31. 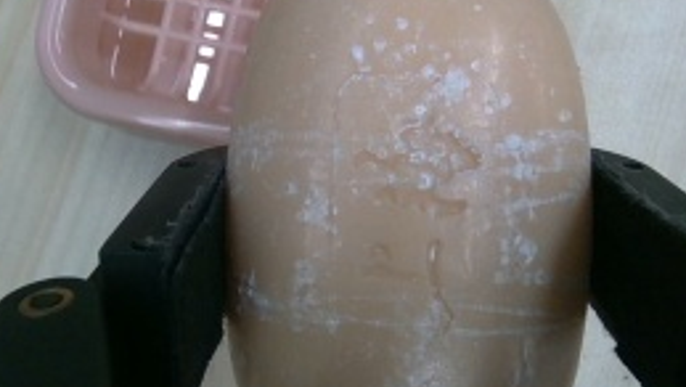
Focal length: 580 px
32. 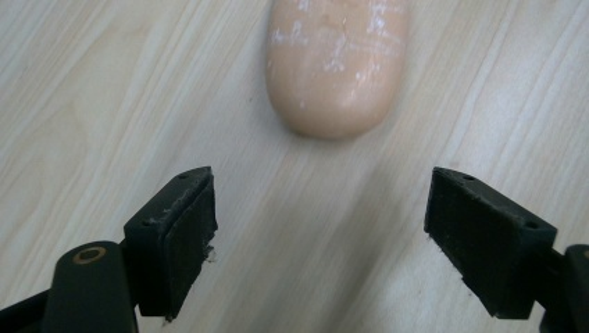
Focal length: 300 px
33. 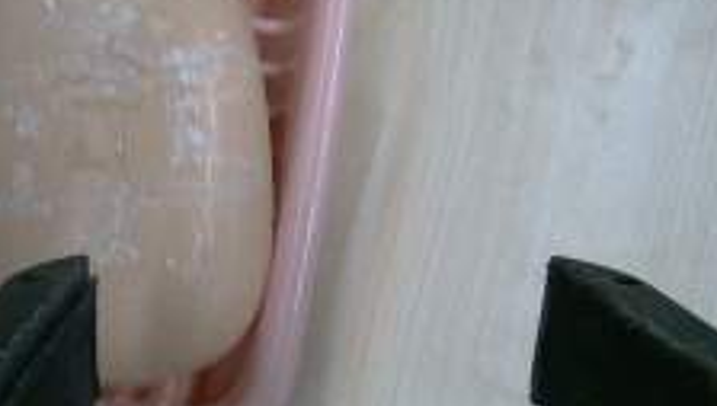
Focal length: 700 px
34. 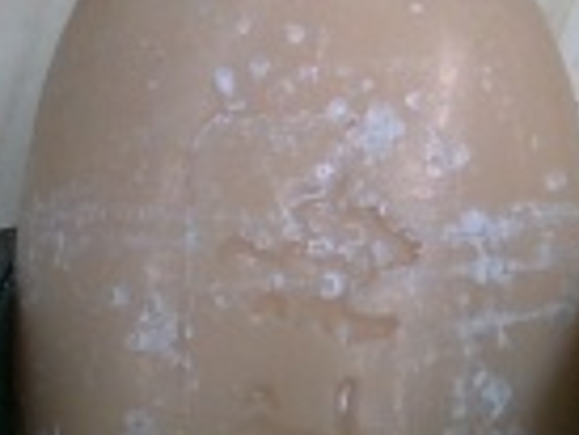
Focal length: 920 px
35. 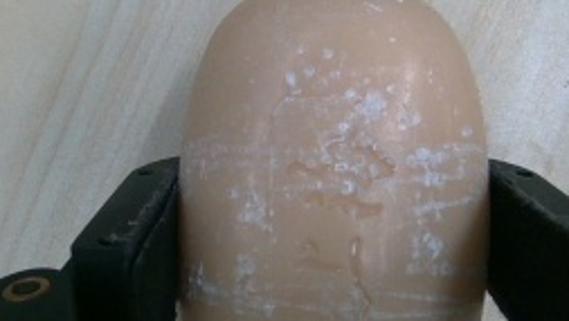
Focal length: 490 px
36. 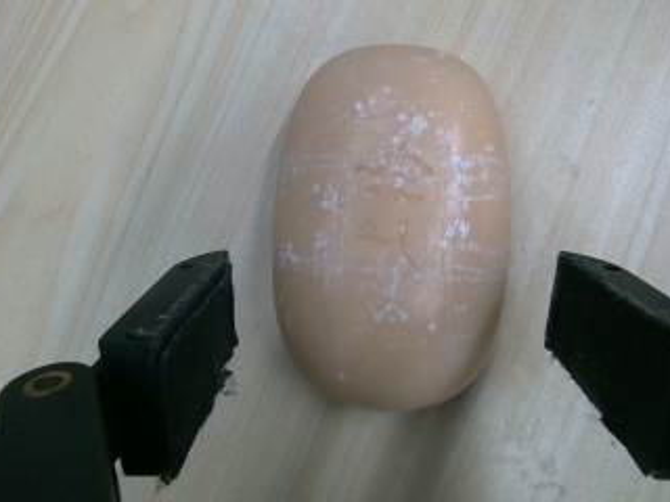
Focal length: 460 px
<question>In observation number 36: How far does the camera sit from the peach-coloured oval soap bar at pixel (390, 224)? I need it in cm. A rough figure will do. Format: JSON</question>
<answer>{"result_cm": 10}</answer>
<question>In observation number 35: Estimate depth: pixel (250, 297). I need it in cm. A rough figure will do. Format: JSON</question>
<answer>{"result_cm": 7}</answer>
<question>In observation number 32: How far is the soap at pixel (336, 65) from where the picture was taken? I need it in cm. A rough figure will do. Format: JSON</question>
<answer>{"result_cm": 11}</answer>
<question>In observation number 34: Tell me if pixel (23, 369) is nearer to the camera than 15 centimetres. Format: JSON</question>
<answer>{"result": true}</answer>
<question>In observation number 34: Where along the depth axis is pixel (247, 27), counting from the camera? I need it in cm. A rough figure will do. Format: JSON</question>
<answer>{"result_cm": 8}</answer>
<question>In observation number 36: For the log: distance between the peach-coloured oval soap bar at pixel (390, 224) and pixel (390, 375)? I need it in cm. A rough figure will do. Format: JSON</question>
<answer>{"result_cm": 3}</answer>
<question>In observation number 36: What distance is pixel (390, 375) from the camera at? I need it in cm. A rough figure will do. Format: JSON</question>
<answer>{"result_cm": 10}</answer>
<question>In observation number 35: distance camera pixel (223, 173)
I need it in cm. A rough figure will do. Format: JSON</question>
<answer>{"result_cm": 8}</answer>
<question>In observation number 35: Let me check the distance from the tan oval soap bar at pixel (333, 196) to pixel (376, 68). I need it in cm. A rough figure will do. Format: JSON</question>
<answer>{"result_cm": 2}</answer>
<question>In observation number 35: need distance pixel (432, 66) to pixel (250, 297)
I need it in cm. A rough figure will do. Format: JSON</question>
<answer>{"result_cm": 5}</answer>
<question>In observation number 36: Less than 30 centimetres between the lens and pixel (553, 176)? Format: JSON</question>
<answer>{"result": true}</answer>
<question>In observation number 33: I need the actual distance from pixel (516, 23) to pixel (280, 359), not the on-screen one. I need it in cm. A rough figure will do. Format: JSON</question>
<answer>{"result_cm": 10}</answer>
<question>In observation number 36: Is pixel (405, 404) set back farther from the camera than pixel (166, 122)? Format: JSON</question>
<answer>{"result": false}</answer>
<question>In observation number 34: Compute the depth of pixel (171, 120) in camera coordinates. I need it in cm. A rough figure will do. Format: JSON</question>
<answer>{"result_cm": 8}</answer>
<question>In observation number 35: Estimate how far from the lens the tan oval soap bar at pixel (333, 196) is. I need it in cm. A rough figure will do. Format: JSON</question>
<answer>{"result_cm": 7}</answer>
